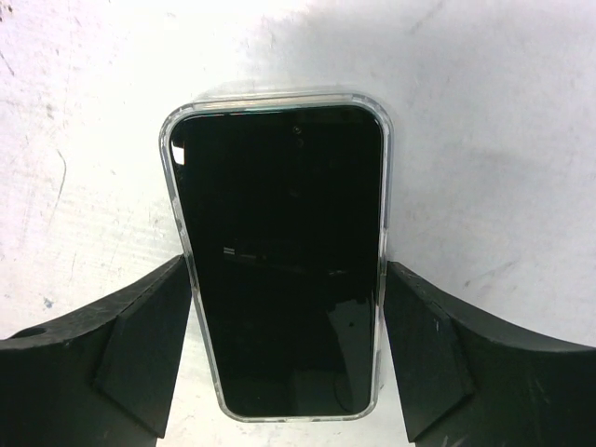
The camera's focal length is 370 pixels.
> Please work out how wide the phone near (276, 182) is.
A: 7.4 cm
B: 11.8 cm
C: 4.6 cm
A: 7.4 cm
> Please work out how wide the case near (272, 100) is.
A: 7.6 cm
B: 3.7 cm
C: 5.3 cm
A: 7.6 cm
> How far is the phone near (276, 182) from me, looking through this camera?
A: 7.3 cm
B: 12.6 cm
B: 12.6 cm
